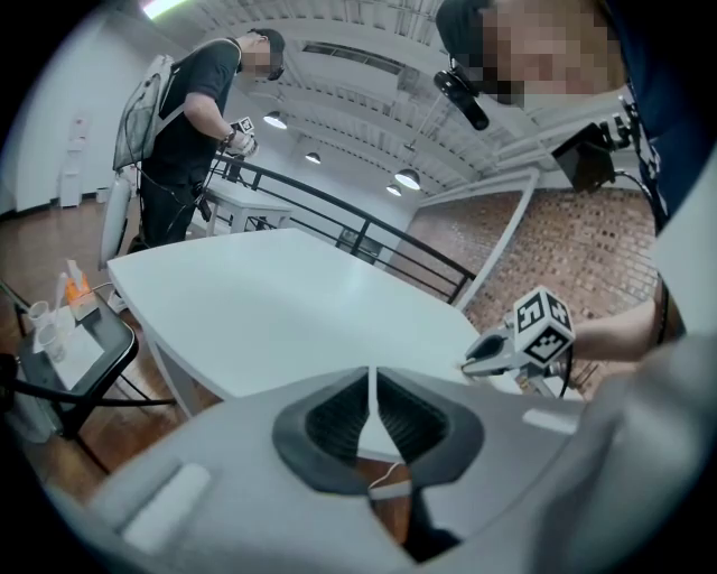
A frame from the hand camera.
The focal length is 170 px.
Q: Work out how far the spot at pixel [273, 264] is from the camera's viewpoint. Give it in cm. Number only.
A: 29.5
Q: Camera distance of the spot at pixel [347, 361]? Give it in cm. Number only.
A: 18.5
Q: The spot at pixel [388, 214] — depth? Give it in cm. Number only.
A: 532.9
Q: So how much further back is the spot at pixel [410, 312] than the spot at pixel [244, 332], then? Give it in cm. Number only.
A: 26.1
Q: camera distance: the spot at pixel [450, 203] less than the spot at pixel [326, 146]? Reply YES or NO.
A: YES
